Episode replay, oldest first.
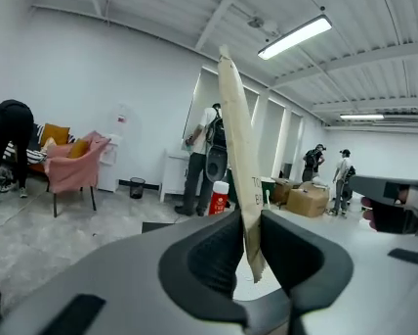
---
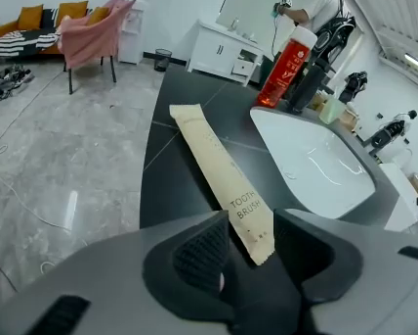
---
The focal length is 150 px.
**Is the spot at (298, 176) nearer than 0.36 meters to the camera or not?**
Yes

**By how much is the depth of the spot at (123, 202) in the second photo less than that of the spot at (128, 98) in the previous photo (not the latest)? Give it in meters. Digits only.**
1.49

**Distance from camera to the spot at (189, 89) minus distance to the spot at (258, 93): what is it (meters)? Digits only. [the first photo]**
-0.53

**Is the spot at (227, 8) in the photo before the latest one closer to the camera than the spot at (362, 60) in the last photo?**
Yes

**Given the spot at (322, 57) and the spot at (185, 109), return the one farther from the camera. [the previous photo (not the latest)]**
spot at (185, 109)

